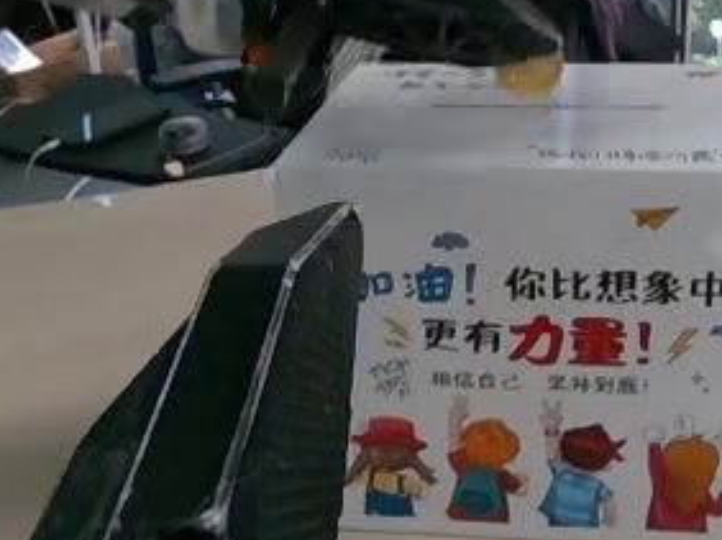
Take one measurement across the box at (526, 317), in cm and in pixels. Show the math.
True size ≈ 15.0 cm
Edge pixels: (518, 535), (536, 98)
Size in the image = sqrt((536 - 518)^2 + (535 - 98)^2) = 437 px
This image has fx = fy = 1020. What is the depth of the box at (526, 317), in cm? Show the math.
Depth = focal length * true size / size in the image = 1020 * 15.0 / 437 = 35.0 cm
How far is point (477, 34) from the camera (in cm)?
34.1
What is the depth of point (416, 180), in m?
0.32
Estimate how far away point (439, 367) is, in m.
0.34
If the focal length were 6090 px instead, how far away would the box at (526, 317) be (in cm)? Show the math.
Depth = focal length * true size / size in the image = 6090 * 15.0 / 437 = 209.0 cm
